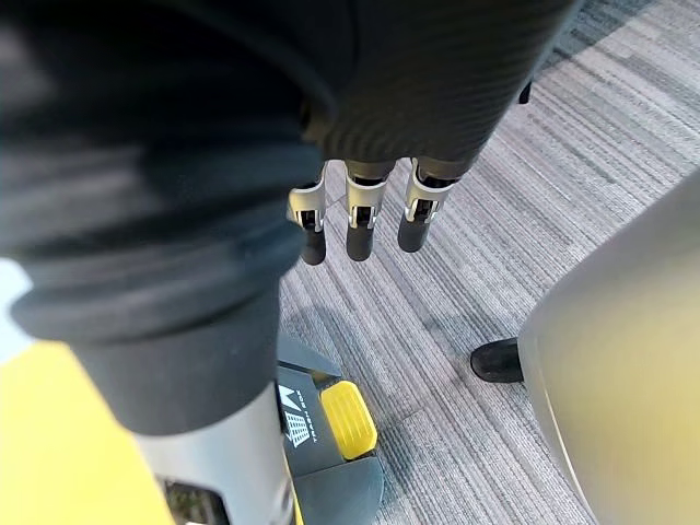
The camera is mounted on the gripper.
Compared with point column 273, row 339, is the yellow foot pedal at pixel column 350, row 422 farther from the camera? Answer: Yes
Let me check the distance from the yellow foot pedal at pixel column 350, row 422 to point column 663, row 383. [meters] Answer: 0.502
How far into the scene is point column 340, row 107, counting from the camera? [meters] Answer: 0.061
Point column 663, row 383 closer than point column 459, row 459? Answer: Yes
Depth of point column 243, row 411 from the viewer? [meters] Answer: 0.064
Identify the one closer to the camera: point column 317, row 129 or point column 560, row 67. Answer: point column 317, row 129
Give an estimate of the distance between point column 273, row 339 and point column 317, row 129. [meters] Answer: 0.042
